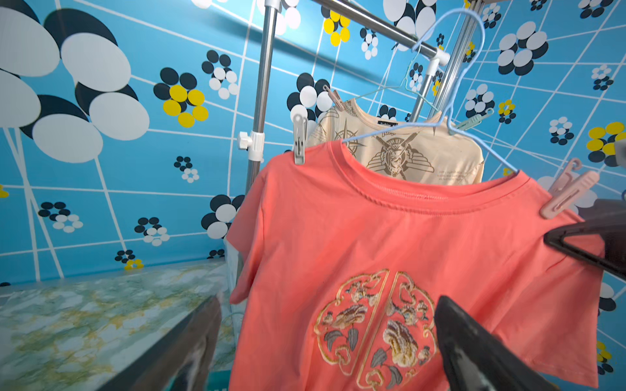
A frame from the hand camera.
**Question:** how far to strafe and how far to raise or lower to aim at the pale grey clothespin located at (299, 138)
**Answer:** About 0.029 m left and 0.012 m up.

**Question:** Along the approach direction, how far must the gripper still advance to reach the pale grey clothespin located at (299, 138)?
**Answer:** About 0.205 m, forward only.

